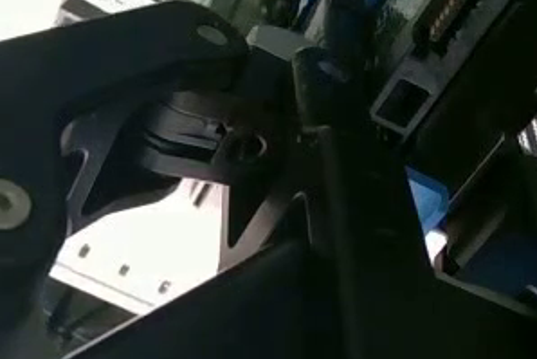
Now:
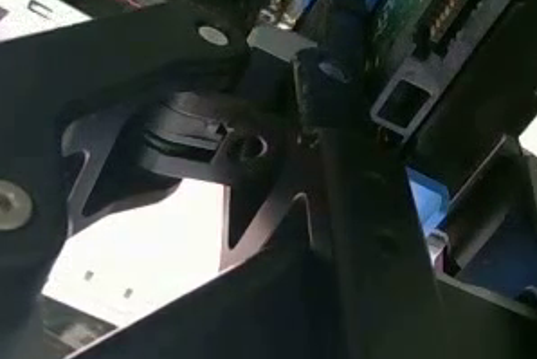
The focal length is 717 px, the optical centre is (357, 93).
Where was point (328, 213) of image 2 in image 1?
on the gripper
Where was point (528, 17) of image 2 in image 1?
moved
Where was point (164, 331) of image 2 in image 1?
on the gripper
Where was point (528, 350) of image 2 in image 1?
on the gripper
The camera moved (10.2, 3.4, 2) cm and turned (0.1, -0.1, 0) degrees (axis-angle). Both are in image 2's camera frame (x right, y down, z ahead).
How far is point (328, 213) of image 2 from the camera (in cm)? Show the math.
In image 1: it moves with the camera, so can't triangulate
Depth ≈ 8.4 cm
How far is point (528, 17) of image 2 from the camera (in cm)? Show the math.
In image 1: it moved, so can't triangulate
Depth ≈ 12.3 cm
